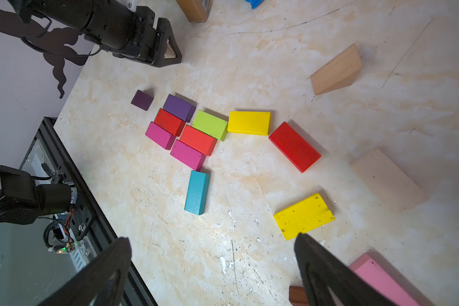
Which way, and how far, should the hand shift sideways to be centered on the yellow block @ (307, 215)?
right 113mm
Is the pink block @ (183, 152) or the red block @ (290, 142) nearer my end effector?
the red block
How far must you still advance to be level with the yellow block @ (307, 215)?
89mm
